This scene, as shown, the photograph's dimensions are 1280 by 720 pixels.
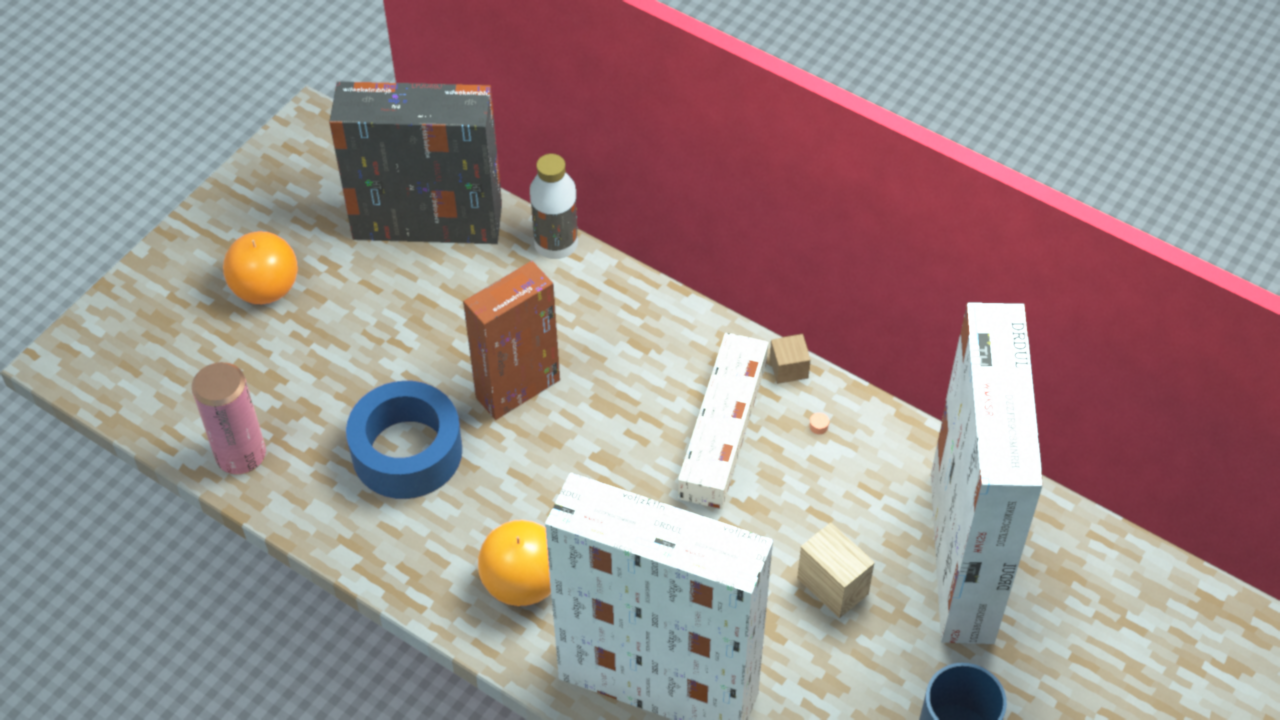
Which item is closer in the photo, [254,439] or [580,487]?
[580,487]

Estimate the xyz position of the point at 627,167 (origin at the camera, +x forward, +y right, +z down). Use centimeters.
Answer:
(236.4, -1.5, -23.4)

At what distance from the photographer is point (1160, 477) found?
217.5 cm

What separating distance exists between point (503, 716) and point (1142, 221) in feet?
4.274

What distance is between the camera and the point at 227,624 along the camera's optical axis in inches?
106.03

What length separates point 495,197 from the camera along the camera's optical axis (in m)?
2.158

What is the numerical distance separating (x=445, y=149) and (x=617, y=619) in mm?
596

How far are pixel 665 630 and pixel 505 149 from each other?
0.953 metres

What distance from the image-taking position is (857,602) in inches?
75.85

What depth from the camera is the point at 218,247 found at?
2.199m

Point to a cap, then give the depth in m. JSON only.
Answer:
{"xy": [819, 423], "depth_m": 2.040}

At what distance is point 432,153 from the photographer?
2077 millimetres

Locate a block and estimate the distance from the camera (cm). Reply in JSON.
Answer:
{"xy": [835, 570], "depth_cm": 187.9}

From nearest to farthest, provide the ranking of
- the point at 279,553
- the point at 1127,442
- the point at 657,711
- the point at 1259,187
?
the point at 657,711, the point at 279,553, the point at 1127,442, the point at 1259,187

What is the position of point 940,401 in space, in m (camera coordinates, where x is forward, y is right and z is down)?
(2.322, 0.358, 0.049)

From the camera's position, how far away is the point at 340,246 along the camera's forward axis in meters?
2.199

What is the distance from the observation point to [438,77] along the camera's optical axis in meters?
2.472

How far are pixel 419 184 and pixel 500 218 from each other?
0.131 metres

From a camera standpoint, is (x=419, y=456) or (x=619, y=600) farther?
(x=419, y=456)
